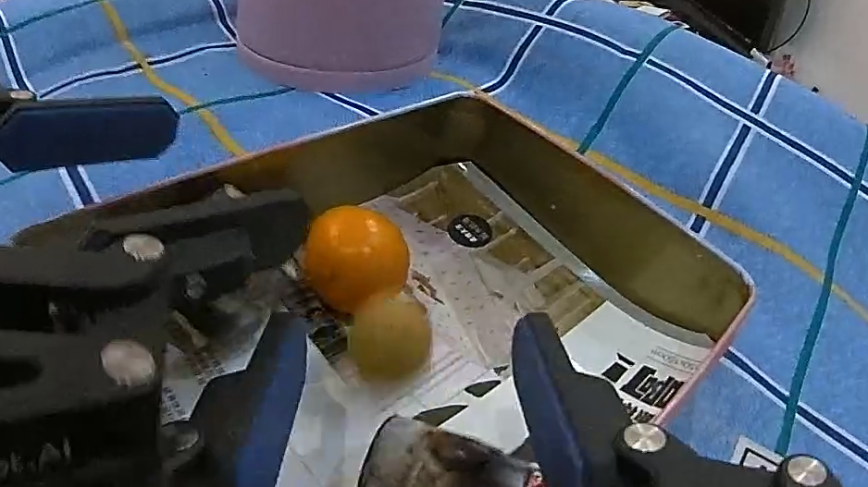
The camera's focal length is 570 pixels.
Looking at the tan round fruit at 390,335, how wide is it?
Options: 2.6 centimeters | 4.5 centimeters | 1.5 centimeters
2.6 centimeters

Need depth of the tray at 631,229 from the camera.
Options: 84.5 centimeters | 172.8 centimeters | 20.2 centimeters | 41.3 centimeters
20.2 centimeters

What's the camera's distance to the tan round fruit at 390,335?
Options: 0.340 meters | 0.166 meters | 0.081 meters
0.166 meters

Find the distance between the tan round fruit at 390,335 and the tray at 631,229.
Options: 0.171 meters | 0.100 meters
0.100 meters

